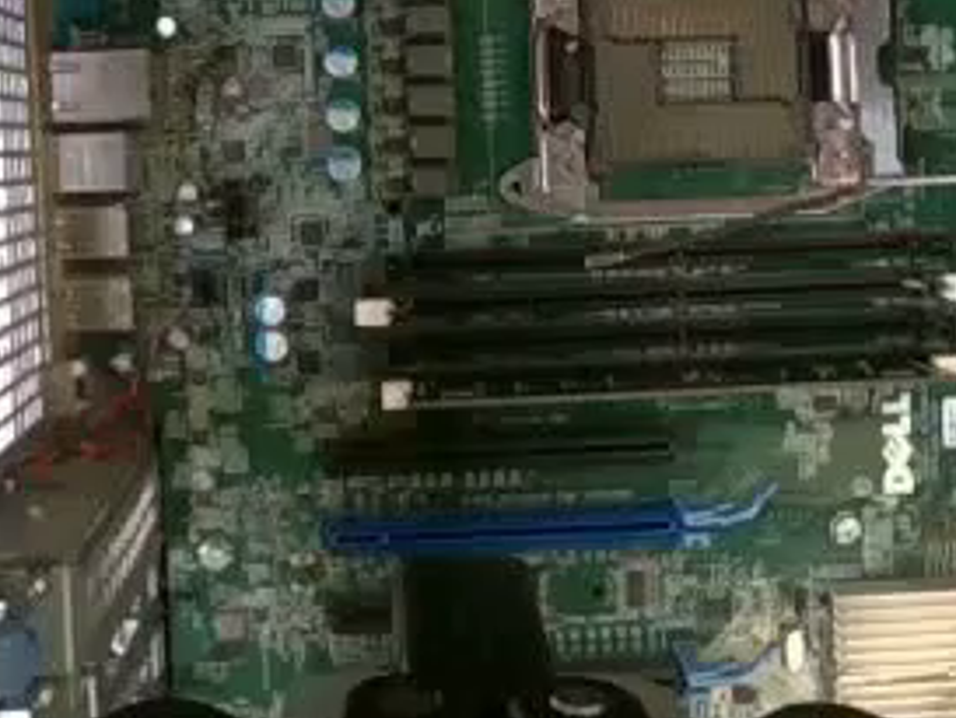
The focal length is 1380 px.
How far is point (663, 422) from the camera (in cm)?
35.6
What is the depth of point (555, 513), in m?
0.356
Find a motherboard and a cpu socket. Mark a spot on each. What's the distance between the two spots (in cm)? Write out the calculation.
Motherboard: at (653, 159), depth ~ 35.2 cm
Cpu socket: at (705, 78), depth ~ 35.3 cm
Difference across the image ~ 2.5 cm
Depth difference = 35.3 - 35.2 = 0.1 cm
Total distance = sqrt(difference across the image**2 + depth difference**2) = sqrt(2.5**2 + 0.1**2) = 2.5 cm
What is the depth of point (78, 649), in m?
0.253
